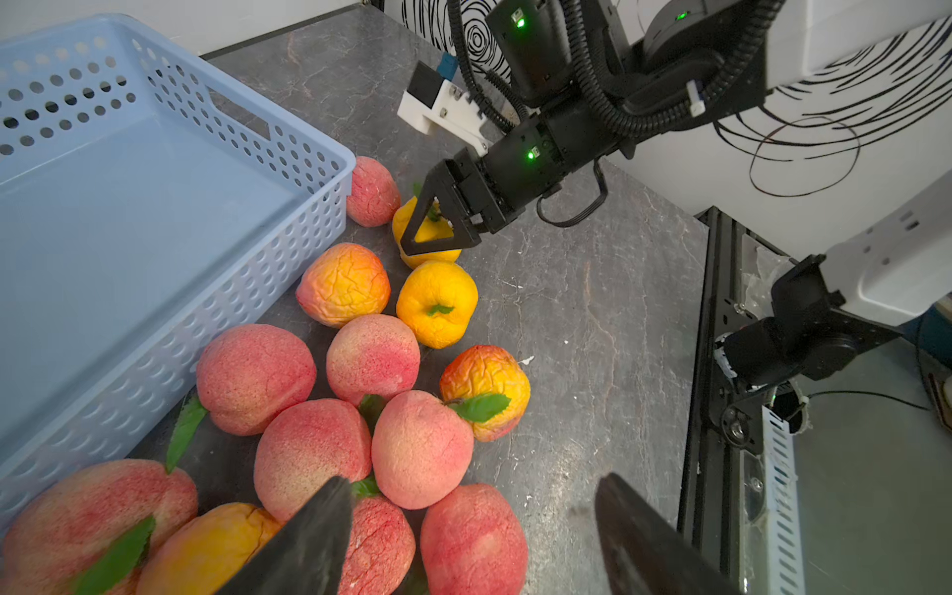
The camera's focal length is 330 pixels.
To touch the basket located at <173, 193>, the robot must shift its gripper 28 cm to the left, 3 cm up and 26 cm forward.
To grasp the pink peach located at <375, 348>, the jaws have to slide left.
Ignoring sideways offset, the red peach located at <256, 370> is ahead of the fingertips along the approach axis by 11 cm.
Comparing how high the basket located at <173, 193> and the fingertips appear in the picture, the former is higher.
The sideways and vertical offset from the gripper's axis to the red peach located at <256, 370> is 14 cm to the left and 4 cm down.
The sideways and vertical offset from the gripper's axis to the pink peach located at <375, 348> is 7 cm to the left and 5 cm down.
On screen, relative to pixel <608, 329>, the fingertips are lower.
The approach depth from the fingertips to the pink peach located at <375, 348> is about 13 cm.
